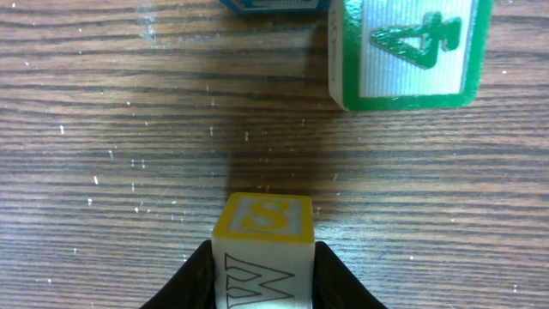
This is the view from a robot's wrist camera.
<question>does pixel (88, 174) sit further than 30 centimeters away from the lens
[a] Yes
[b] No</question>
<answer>[b]</answer>
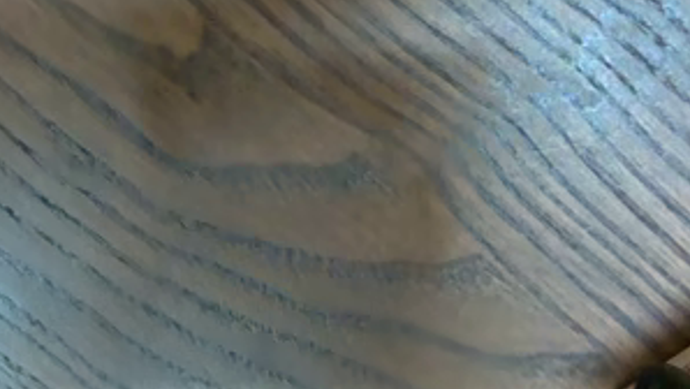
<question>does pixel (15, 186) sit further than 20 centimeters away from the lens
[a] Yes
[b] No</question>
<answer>[b]</answer>
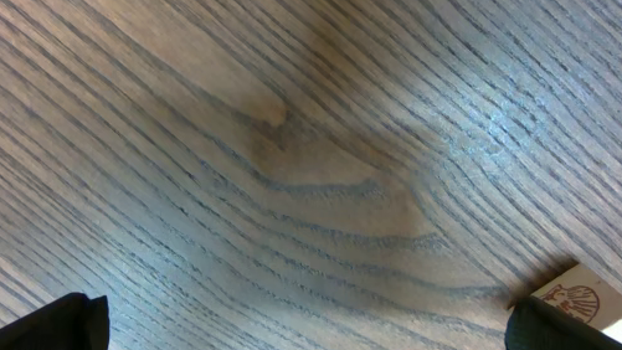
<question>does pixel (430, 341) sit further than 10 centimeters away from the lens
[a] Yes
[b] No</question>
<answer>[a]</answer>
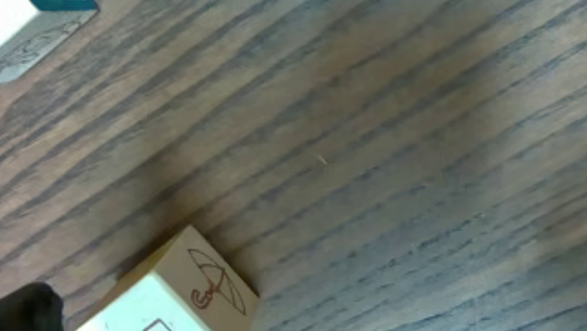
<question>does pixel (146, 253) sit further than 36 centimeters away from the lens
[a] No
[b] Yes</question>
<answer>[a]</answer>
